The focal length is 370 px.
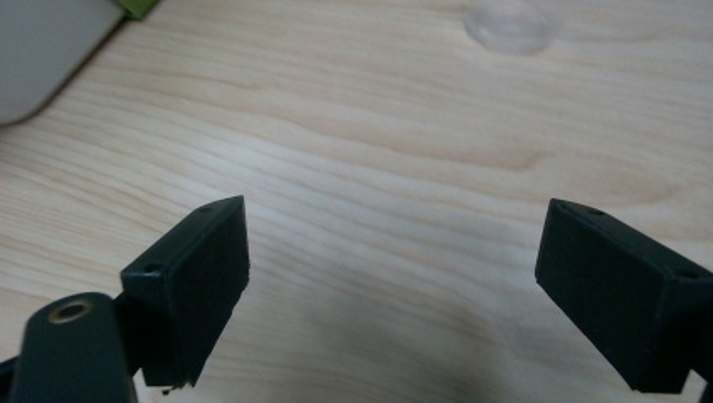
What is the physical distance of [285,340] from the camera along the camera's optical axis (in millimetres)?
120

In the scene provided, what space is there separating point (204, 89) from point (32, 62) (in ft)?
0.242

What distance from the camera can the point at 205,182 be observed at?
152 millimetres

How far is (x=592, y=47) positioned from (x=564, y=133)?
0.066 meters

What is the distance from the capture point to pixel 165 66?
0.620 ft

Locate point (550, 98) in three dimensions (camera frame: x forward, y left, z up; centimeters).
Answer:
(17.2, -9.2, 4.9)

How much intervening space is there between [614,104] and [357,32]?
132 millimetres

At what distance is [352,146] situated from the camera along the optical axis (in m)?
0.159

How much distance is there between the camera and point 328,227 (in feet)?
0.459

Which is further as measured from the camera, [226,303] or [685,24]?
[685,24]

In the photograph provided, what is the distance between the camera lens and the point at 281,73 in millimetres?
184

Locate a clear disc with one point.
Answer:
[510,24]

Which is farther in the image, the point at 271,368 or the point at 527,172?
the point at 527,172

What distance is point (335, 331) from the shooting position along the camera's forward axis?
0.121 metres

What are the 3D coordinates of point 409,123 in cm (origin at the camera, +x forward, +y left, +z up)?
(16.5, -2.4, 3.5)

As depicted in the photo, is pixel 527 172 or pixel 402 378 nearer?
pixel 402 378

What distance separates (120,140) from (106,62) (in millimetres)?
58

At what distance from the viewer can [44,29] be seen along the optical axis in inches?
6.50
